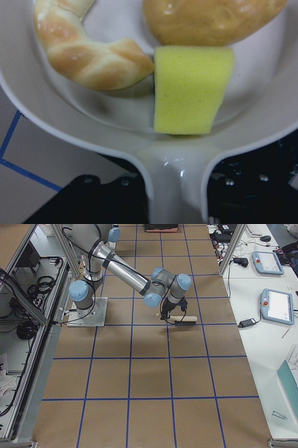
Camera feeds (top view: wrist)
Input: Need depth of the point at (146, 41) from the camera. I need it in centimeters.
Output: 17.7 centimeters
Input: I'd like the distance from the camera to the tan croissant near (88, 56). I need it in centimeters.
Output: 14.4 centimeters
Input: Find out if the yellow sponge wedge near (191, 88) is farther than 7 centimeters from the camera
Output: yes
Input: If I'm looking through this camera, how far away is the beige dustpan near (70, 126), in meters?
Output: 0.139 meters
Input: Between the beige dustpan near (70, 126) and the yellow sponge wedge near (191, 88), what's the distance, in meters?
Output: 0.081 meters
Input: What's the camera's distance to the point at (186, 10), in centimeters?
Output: 14.4 centimeters
